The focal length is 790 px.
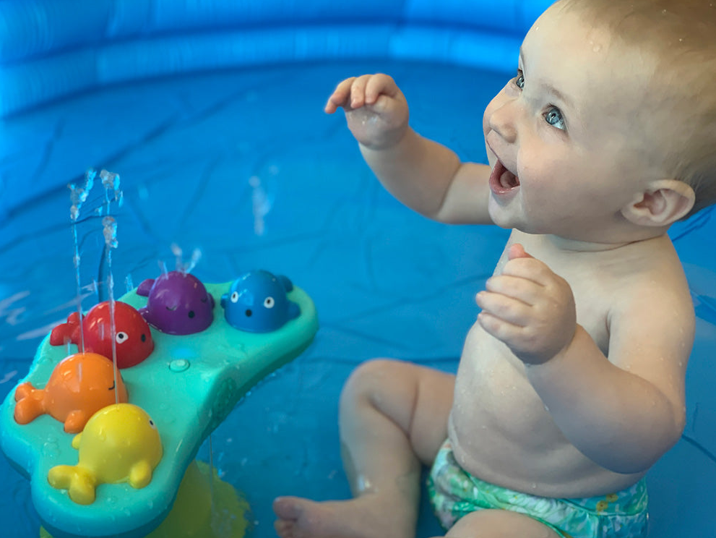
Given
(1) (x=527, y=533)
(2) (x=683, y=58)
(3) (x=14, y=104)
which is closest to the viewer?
(2) (x=683, y=58)

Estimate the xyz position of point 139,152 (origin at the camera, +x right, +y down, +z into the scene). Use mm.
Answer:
(-481, -256, 1735)

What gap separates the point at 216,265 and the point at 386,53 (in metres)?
1.19

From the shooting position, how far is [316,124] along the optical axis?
1.93 meters

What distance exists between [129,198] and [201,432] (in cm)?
85

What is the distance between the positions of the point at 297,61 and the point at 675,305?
5.84ft

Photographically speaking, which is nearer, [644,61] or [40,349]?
[644,61]

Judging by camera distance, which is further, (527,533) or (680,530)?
(680,530)

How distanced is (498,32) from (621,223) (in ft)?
5.63

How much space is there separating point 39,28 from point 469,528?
1.58 meters

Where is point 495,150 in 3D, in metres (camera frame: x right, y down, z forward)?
(0.13, -0.11, 0.72)

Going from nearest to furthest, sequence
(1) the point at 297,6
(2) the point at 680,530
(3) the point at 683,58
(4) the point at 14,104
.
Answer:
(3) the point at 683,58 < (2) the point at 680,530 < (4) the point at 14,104 < (1) the point at 297,6

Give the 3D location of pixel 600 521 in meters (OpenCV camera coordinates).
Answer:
(0.26, 0.27, 0.84)

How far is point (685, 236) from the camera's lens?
4.76ft

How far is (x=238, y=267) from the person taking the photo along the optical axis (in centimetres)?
144

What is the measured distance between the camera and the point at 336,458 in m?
1.06

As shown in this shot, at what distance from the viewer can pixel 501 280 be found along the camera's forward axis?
0.60 metres

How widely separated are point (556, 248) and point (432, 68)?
63.8 inches

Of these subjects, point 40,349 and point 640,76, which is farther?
point 40,349

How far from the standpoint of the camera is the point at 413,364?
105 centimetres

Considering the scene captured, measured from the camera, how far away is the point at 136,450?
0.75 meters

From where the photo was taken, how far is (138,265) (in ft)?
4.51

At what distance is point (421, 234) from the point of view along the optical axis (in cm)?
157
